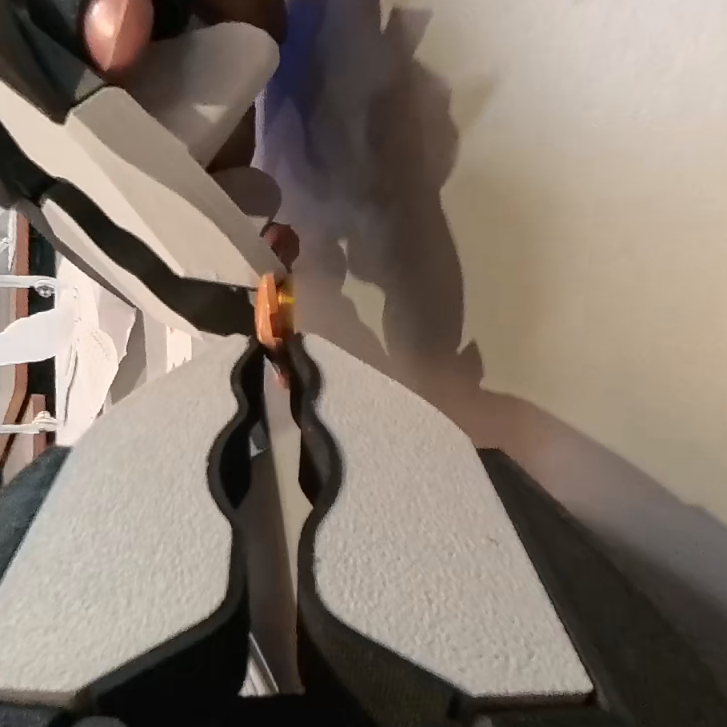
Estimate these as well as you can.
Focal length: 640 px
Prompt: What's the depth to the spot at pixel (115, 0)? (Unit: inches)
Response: 5.4

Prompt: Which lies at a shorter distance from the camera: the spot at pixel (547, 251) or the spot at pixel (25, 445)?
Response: spot at pixel (547, 251)

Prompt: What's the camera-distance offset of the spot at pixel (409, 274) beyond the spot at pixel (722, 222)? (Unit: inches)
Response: 2.5

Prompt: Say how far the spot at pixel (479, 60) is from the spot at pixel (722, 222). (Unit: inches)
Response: 3.0

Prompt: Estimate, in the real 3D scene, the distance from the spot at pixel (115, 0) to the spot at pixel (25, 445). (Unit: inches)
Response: 72.7

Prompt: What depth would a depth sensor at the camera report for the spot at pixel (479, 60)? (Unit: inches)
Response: 6.5

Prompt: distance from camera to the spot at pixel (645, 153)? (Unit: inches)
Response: 5.1

